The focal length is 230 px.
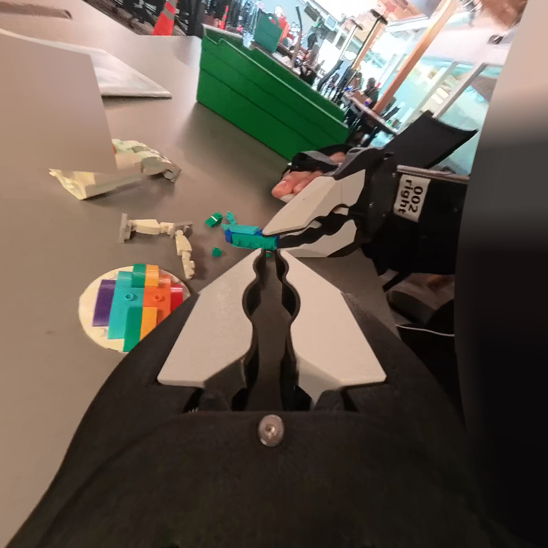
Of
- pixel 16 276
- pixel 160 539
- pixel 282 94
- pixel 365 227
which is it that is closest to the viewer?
pixel 160 539

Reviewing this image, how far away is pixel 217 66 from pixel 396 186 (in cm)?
36.6

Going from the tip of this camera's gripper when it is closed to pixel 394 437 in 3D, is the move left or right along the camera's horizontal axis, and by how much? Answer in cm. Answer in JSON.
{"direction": "right", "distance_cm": 2.6}

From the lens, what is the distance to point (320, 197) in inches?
6.28

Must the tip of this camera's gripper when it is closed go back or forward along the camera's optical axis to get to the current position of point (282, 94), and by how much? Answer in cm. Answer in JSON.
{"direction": "forward", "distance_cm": 23.4}

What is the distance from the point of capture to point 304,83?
1.734 feet

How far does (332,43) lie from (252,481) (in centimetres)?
678.5

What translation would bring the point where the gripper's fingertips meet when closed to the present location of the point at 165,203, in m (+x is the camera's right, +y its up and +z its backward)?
(-0.107, 0.054, -0.073)

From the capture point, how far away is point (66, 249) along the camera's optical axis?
0.153m

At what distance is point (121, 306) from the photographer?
0.139 meters

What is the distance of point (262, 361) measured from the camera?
0.558ft

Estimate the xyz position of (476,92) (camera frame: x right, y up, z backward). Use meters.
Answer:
(3.814, 3.406, -4.324)

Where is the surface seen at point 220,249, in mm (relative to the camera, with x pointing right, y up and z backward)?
(-49, 22, -213)

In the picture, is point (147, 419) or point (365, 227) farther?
point (365, 227)

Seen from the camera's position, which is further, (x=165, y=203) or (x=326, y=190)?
(x=165, y=203)

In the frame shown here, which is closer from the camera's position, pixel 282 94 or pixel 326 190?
pixel 326 190

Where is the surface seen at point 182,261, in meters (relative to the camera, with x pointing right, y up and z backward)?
(-0.076, 0.010, -0.192)

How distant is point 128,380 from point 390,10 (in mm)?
7591

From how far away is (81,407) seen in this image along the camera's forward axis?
4.38 inches

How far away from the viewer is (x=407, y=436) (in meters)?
0.052

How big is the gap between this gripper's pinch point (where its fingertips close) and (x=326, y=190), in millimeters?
57

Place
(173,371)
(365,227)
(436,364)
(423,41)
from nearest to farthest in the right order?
(173,371) → (365,227) → (436,364) → (423,41)

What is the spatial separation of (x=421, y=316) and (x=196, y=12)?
206.6 centimetres

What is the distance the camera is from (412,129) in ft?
3.262

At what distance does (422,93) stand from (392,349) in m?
7.036

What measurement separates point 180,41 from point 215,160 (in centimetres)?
63.3

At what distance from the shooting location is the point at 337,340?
2.99 inches
